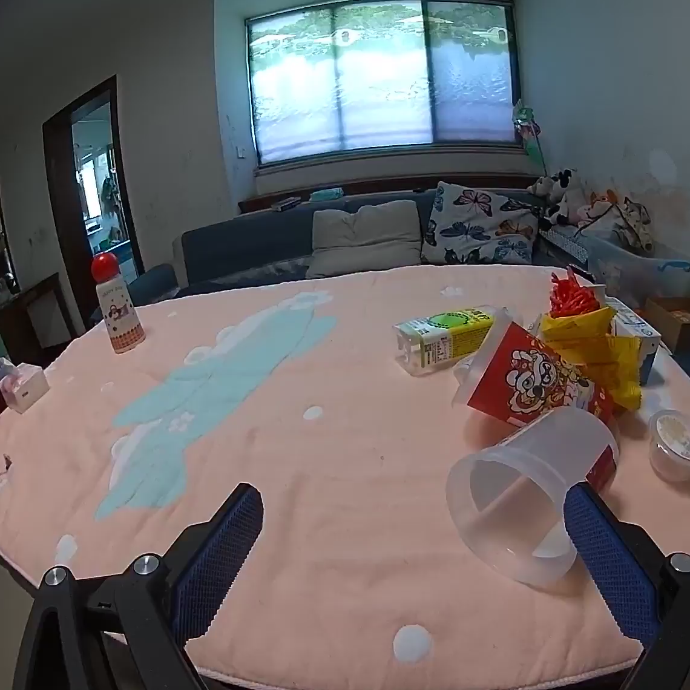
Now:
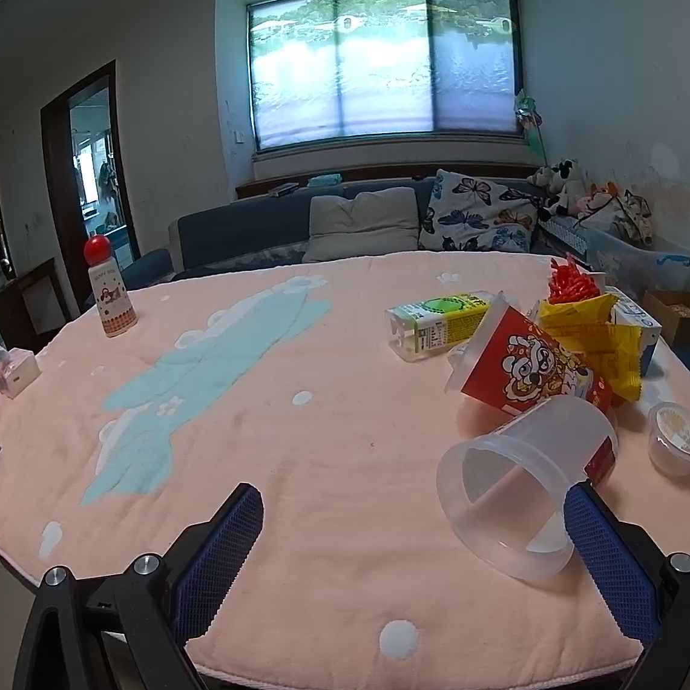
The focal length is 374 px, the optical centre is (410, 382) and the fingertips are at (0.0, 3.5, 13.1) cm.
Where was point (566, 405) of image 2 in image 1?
[568, 416]
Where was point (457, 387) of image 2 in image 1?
[463, 401]
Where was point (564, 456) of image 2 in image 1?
[566, 466]
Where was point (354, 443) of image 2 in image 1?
[365, 457]
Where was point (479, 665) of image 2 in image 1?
[489, 667]
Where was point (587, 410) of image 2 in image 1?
[588, 420]
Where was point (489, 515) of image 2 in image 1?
[496, 524]
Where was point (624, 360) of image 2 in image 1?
[624, 370]
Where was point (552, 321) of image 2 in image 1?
[553, 334]
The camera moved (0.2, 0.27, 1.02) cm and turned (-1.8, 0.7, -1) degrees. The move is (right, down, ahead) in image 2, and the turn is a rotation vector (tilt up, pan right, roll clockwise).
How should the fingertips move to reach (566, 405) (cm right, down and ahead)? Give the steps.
Same point in image 1: (568, 416)
Lens distortion: small
Corrected for the turn = (568, 416) rotated by (1.8, -0.7, 1) degrees = (562, 407)
Shift in x = 562 - 566 = -4 px, too small to triangulate
Depth by eye ≈ 21.6 cm
Right of the camera ≈ 9.7 cm
Down from the camera ≈ 1.4 cm
From the fingertips = (right, down, depth) - fingertips = (9.7, 1.4, 21.6) - (0.0, 3.5, 13.1) = (9.7, -2.1, 8.5) cm
Is that point where the fingertips would close? no
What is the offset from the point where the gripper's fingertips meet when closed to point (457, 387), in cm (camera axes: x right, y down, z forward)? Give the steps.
Same point in image 1: (463, 401)
Lens distortion: small
Corrected for the turn = (463, 401) rotated by (1.8, -0.7, 1) degrees = (458, 390)
Shift in y = 390 - 387 = 3 px, too small to triangulate
Depth by eye ≈ 27.2 cm
Right of the camera = (x - centre x) · depth / focal length = (457 - 410) · 27.2 / 374 = 3.4 cm
Down from the camera = (y - centre y) · depth / focal length = (387 - 382) · 27.2 / 374 = 0.4 cm
From the fingertips = (right, down, depth) - fingertips = (3.4, 0.4, 27.2) - (0.0, 3.5, 13.1) = (3.4, -3.1, 14.1) cm
Is that point where the fingertips would close? no
